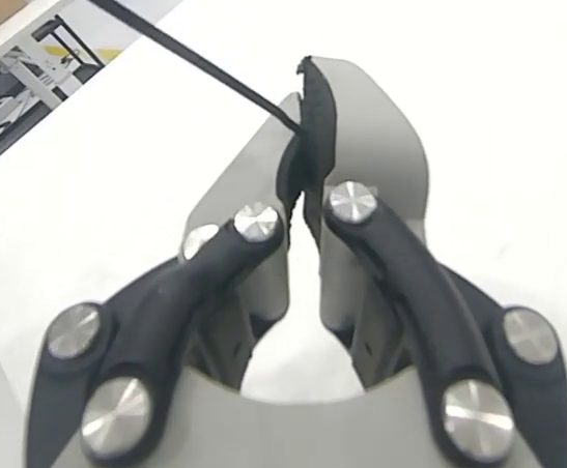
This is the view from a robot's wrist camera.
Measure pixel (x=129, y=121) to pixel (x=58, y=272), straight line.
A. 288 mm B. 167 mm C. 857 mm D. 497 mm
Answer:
B. 167 mm
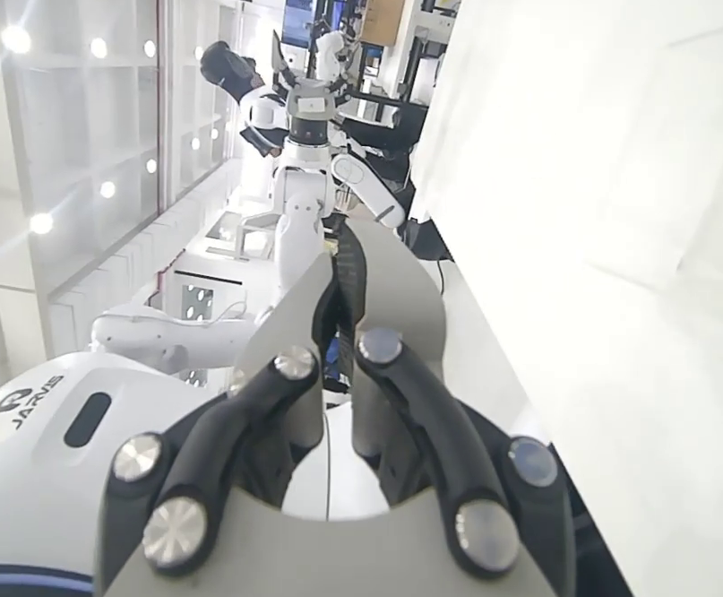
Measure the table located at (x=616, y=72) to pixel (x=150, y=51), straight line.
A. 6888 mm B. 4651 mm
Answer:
A. 6888 mm
